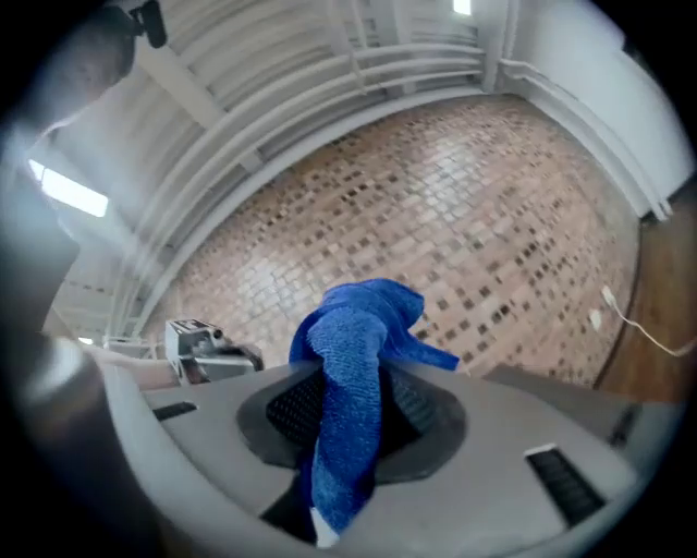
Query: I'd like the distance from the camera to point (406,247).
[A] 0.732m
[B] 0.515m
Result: A
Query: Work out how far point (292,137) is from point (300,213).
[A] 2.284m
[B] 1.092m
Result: B
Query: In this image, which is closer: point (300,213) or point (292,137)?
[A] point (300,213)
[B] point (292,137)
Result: A
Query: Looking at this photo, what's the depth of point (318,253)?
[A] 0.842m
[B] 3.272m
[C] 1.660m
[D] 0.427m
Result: A
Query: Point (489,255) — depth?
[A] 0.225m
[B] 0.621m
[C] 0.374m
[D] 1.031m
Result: B
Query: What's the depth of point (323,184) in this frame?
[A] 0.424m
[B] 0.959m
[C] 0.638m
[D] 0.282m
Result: B
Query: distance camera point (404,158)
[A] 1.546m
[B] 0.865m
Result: B
